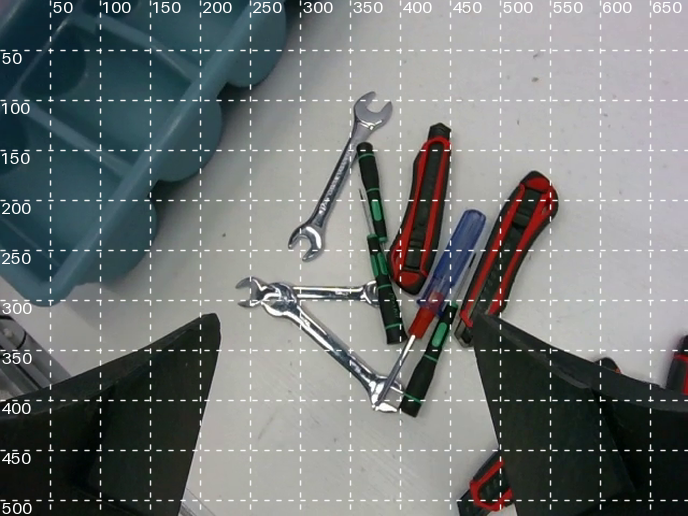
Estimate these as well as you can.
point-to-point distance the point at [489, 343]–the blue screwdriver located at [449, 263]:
228 mm
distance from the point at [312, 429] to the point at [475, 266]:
197 mm
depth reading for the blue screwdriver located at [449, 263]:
355 mm
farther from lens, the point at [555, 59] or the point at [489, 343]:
the point at [555, 59]
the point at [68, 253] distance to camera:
440 mm
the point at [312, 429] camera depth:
358 mm
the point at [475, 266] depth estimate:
363 mm
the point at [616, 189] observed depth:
352 mm
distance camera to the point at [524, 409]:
107 mm
